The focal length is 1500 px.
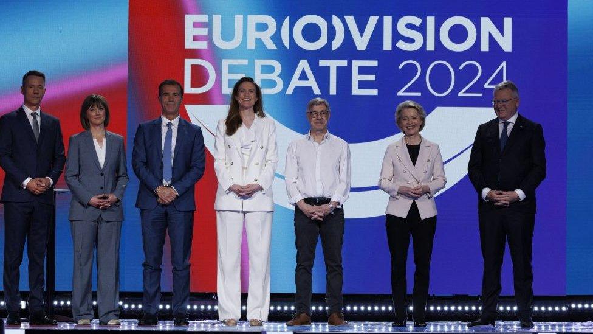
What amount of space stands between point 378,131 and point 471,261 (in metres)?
1.49

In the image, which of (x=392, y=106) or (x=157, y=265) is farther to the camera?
(x=392, y=106)

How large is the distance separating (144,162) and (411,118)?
7.03ft

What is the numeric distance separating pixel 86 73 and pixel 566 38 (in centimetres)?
452

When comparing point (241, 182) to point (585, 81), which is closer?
point (241, 182)

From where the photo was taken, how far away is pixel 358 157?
1407cm

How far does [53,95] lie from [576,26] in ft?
16.3

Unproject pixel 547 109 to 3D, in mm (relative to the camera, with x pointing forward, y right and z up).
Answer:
(13914, 2332, 537)

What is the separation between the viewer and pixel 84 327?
1112 centimetres

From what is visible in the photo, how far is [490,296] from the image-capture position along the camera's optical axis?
1169 cm

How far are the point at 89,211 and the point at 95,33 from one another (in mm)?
3019

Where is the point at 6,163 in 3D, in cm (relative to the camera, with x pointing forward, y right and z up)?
(1171, -227, 2)

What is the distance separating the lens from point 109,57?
1412cm

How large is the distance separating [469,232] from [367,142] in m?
1.28

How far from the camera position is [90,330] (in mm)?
10648

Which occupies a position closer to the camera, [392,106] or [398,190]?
[398,190]

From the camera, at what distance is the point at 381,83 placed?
1409 centimetres

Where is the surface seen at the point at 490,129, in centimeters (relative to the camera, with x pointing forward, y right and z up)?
(1191, 155, 30)

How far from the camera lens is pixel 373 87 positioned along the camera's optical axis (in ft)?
46.2

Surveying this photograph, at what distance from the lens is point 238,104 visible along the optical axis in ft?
39.6

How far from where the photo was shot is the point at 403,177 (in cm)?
1172
